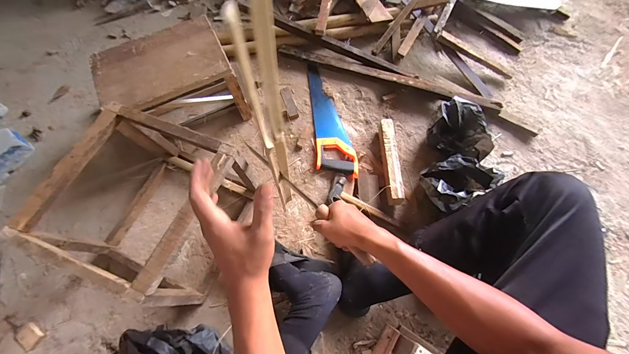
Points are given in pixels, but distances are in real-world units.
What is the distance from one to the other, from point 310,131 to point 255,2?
0.60 meters

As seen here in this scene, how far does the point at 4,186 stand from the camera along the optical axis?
86.2cm

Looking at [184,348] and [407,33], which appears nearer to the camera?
[184,348]

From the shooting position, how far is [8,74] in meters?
1.03

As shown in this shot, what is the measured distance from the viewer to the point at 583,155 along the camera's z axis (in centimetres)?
83.0

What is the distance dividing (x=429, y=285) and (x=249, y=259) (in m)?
0.25

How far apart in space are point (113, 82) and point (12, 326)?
25.45 inches

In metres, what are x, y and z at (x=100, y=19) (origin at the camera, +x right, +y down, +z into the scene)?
(-0.856, -0.631, 1.121)

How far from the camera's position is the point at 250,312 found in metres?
0.30

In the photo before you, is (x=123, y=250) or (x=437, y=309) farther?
(x=123, y=250)

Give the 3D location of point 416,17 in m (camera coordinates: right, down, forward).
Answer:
(0.354, -0.549, 0.937)

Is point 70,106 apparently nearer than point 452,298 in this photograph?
No

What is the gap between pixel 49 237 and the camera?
0.57 m

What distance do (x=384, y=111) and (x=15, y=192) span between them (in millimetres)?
1165

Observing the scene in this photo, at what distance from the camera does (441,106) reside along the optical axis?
770 millimetres

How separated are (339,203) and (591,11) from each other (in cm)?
134.3

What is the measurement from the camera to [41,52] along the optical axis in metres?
1.07

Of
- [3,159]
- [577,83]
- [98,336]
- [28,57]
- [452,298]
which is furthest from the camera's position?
[28,57]

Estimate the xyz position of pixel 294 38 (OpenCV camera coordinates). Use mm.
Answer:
(-66, -477, 951)

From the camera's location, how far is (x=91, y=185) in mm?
845

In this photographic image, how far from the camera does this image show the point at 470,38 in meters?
1.01

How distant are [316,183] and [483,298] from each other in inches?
20.34

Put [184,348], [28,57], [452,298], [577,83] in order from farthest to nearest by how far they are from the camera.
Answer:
[28,57], [577,83], [184,348], [452,298]
